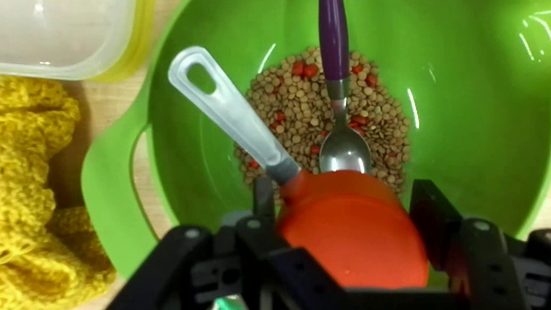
Operator: Give the depth of the spot at (424, 52) relative to the camera. Report lengths in millimetres.
Robot: 234 millimeters
Operator: From the camera, how far is the spot at (510, 71)? Report lengths in millimetres.
Robot: 200 millimeters
Operator: I'd like the distance from the camera to the spot at (241, 66). Report lengths in millimetres.
Robot: 246 millimeters
Operator: How far does the spot at (257, 137) lie from the point of view of this shot? Report lengths in millimetres.
Robot: 172 millimeters
Operator: Straight-line distance, the spot at (257, 137) to the spot at (241, 66)? Report lengths in millimetres.
Robot: 89 millimeters
Operator: Give me the direct distance from the spot at (229, 162) to the spot at (424, 52). Report lengths in millimetres.
Robot: 137 millimeters
